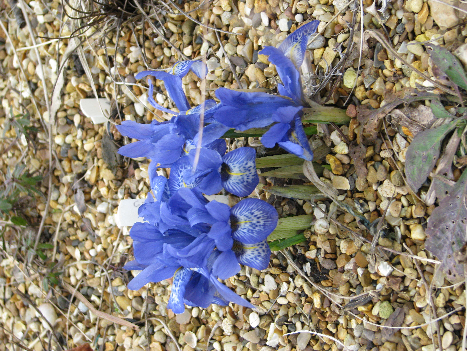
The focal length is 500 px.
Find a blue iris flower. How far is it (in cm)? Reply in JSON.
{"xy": [274, 105], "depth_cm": 30.8}
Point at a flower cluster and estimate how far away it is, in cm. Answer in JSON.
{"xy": [208, 170], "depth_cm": 29.7}
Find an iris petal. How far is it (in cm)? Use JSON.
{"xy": [249, 108], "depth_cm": 30.2}
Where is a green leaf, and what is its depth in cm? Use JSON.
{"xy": [262, 132], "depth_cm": 33.6}
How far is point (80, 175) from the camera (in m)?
0.503
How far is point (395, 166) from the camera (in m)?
0.327
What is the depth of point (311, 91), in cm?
35.2
